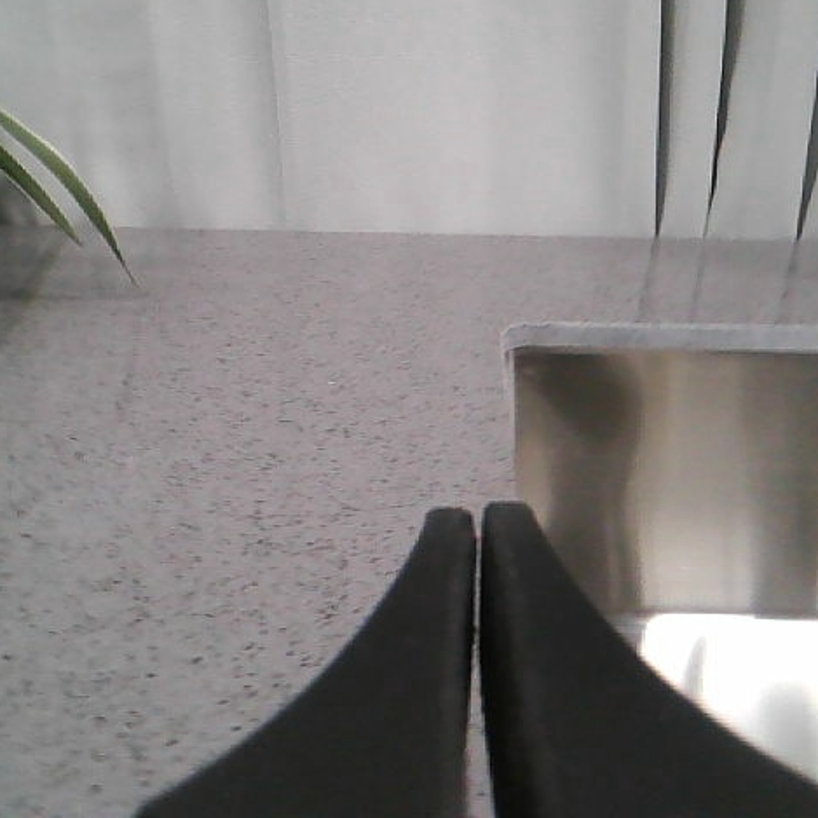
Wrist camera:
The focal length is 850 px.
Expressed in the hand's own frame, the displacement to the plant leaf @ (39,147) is 220 mm left, 15 mm up and 355 mm forward.
